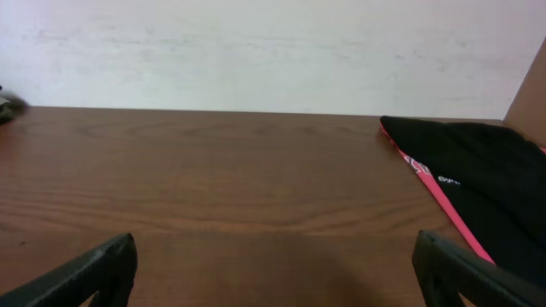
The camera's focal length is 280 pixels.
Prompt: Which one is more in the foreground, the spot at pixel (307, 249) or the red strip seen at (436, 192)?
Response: the spot at pixel (307, 249)

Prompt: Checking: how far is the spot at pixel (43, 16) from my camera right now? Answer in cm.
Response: Close to 50.8 cm.

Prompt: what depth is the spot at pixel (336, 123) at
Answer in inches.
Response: Maybe 22.9 in.

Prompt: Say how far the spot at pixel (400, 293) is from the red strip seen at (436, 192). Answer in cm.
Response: About 18.5 cm apart.

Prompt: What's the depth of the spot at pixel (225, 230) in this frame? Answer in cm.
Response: Roughly 32.5 cm.

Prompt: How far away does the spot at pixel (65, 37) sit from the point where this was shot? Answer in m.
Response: The depth is 0.526 m.

